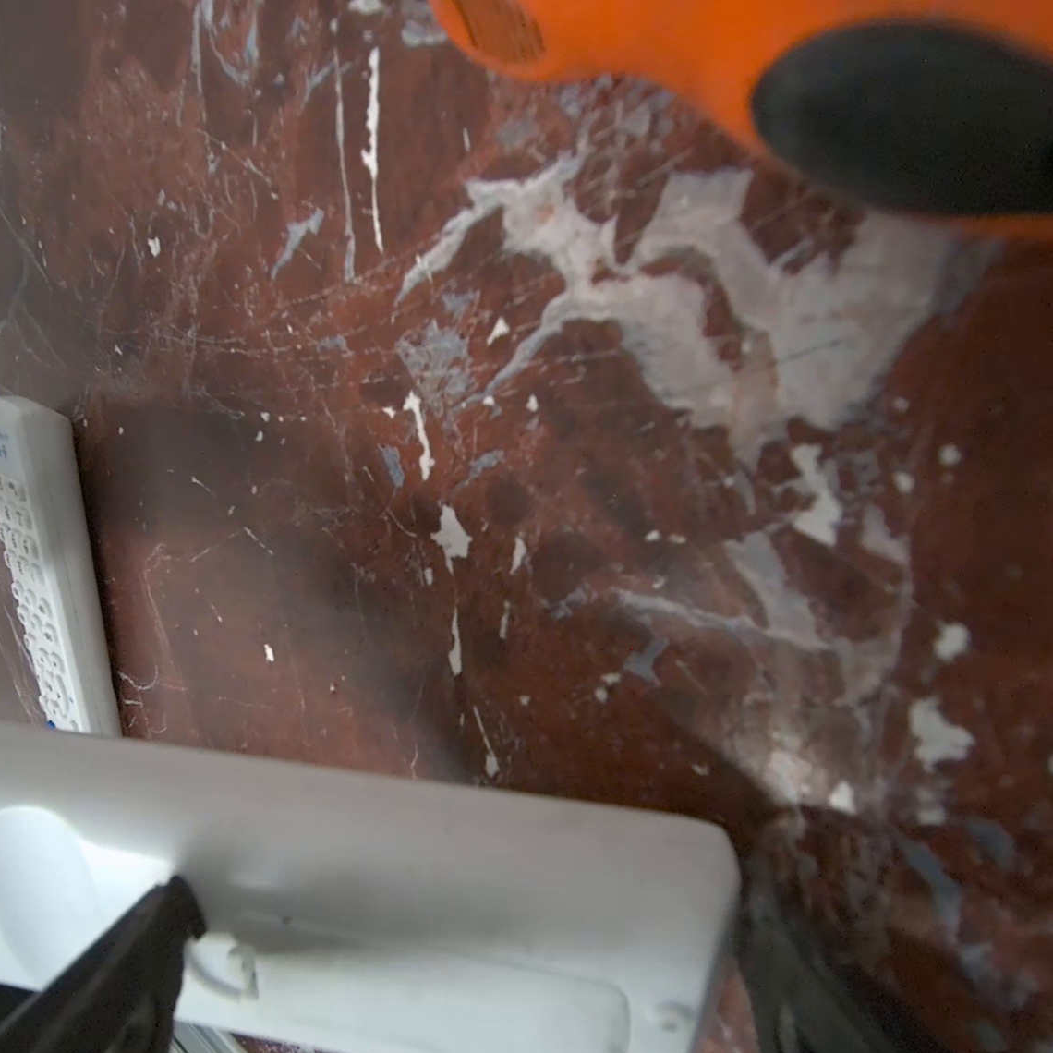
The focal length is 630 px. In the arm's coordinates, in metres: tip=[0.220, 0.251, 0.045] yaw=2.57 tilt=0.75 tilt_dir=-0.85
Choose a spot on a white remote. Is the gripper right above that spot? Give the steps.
White remote: at (25, 432)
Where the gripper would land: (448, 916)
Gap right in the picture ~ -0.213 m
Gap up in the picture ~ 0.053 m
Picture right, in the arm's axes = (cos(yaw), sin(yaw)) = (cos(2.57), sin(2.57)) = (-0.841, 0.541)
Picture up, in the arm's axes = (-sin(yaw), cos(yaw)) = (-0.541, -0.841)
Move = gap right * picture right + gap up * picture up = -0.213 * (-0.841, 0.541) + 0.053 * (-0.541, -0.841) = (0.150, -0.160) m
Target = tip + move = (0.220, 0.251) + (0.150, -0.160) = (0.370, 0.091) m
Length of the move = sqrt(0.150**2 + (-0.160)**2) = 0.219 m
Lined up (within 0.02 m)? 0.219 >= 0.02, so no
